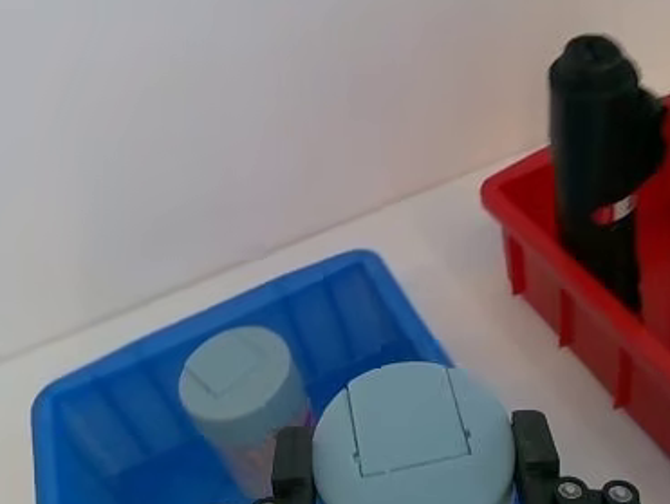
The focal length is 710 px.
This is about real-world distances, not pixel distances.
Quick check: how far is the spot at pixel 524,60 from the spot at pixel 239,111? That's roughly 7.7 in.
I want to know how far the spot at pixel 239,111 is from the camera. Looks like 16.5 in.
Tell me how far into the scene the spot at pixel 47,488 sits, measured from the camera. It's roughly 11.5 in from the lens.
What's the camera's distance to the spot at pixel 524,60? Roughly 18.4 in.
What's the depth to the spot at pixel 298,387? It's about 12.2 in away.
